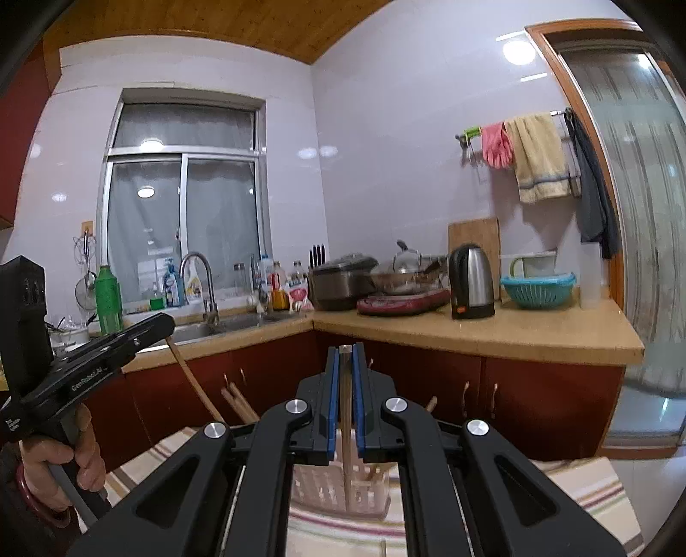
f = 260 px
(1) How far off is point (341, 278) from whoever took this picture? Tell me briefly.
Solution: Looks like 117.1 cm.
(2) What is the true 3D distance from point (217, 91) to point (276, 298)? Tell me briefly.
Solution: I'd say 152.0 cm.
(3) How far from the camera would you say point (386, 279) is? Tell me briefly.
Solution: About 102.2 cm from the camera.
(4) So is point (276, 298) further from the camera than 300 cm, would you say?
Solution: Nope.
